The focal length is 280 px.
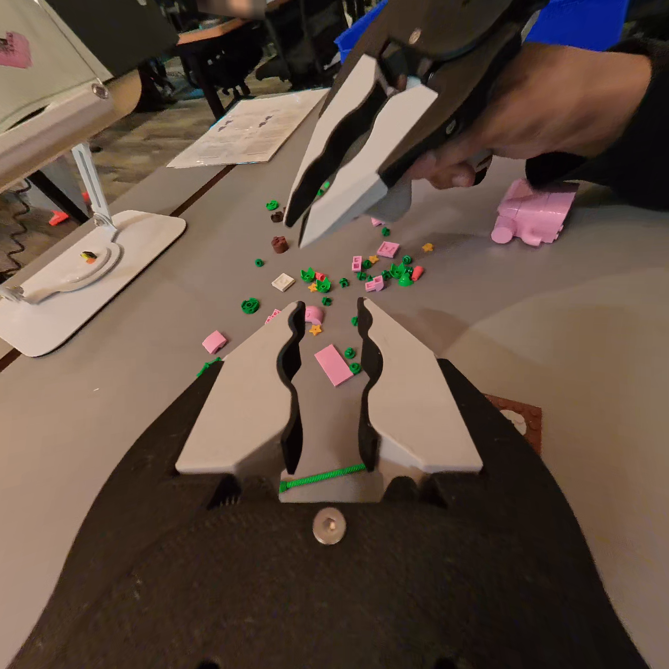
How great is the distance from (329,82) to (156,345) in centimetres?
237.4

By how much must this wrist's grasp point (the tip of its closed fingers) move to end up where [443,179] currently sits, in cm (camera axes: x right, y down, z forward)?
(7.5, -9.2, 4.1)

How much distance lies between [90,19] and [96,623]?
43.9cm

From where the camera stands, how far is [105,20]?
26.7cm

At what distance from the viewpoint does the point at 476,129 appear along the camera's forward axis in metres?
0.156

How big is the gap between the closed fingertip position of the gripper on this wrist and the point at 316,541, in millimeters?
116

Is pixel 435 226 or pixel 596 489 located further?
pixel 435 226

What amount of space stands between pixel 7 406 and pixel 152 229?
0.246 metres

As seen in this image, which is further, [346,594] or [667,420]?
[667,420]

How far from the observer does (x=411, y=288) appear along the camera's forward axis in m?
0.236

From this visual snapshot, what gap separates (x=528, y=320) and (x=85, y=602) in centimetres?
23.9

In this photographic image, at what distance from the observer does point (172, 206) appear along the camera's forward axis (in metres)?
0.414

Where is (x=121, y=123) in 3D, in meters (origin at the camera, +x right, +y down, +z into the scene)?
(-2.779, -2.752, 3.655)

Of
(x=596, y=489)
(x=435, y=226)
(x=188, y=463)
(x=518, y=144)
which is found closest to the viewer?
(x=188, y=463)

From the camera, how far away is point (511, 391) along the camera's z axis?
17.4 cm

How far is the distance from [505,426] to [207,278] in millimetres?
301

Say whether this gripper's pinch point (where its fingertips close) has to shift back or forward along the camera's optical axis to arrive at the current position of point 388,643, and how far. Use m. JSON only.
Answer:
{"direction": "back", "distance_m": 0.114}

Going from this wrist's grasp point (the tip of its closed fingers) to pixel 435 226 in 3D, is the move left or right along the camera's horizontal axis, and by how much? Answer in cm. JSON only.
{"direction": "right", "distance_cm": 9.8}

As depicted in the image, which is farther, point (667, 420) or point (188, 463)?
point (667, 420)

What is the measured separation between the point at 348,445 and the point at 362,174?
6.16 inches

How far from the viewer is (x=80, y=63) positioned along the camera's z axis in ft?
0.821

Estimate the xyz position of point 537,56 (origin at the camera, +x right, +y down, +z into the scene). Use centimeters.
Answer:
(10.8, -14.8, 14.9)

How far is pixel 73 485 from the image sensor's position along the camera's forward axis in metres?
0.197

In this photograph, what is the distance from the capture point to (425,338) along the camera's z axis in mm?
206

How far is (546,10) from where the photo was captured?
0.261 meters

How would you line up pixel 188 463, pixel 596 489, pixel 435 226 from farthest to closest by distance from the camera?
pixel 435 226 → pixel 596 489 → pixel 188 463

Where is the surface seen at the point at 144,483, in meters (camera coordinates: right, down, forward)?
(-0.041, 0.032, 0.060)
